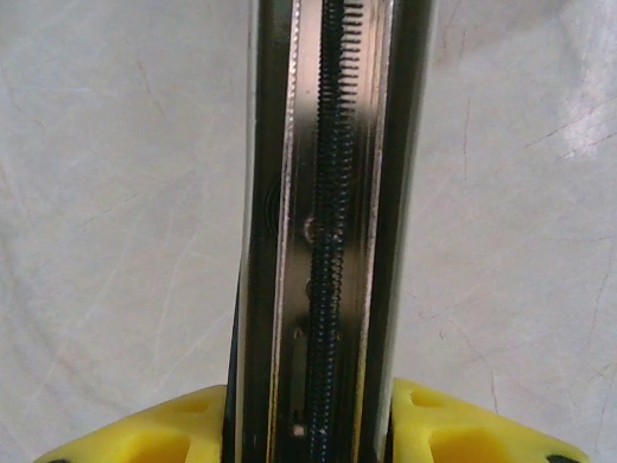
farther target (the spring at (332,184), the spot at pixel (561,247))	the spot at pixel (561,247)
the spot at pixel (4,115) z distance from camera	5.5 inches
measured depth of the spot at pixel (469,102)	5.2 inches
